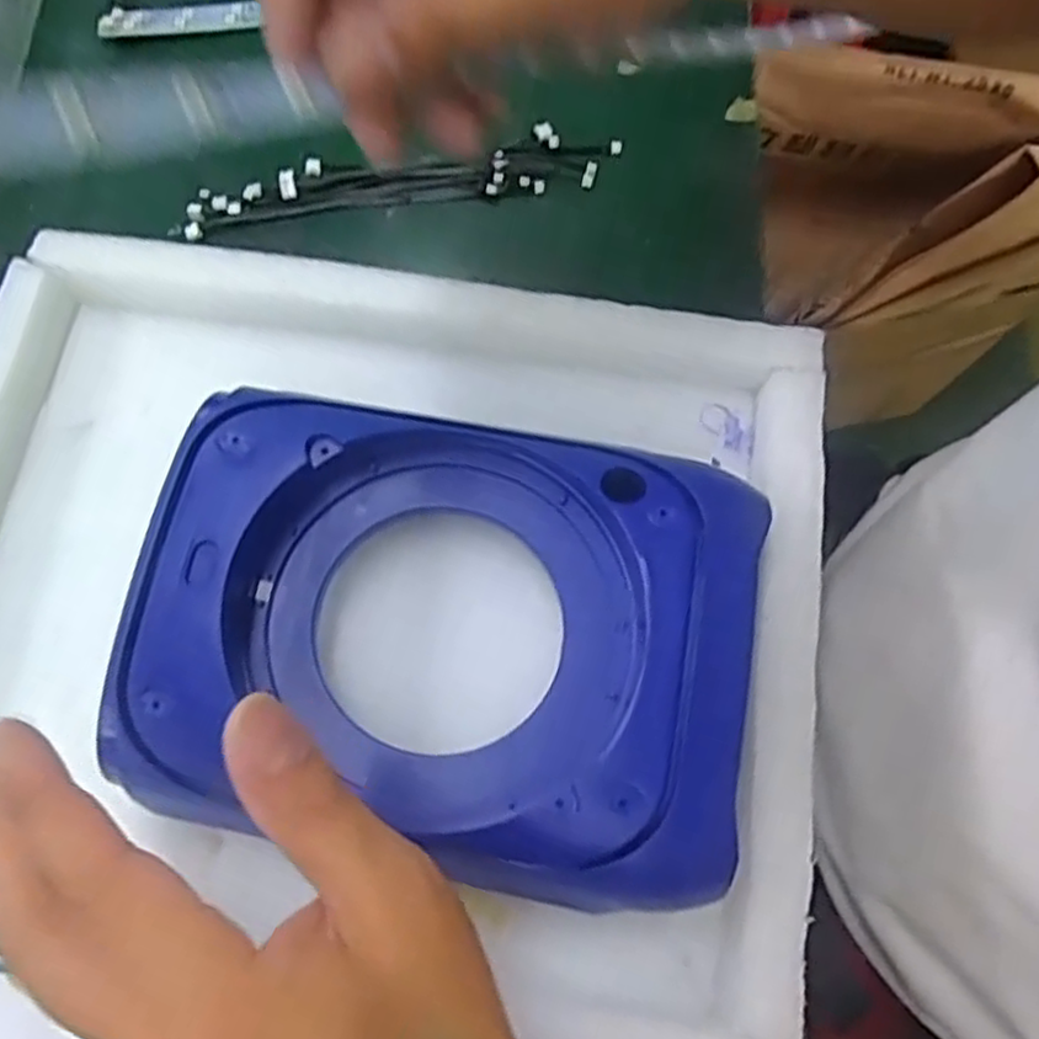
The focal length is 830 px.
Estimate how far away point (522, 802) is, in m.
0.285
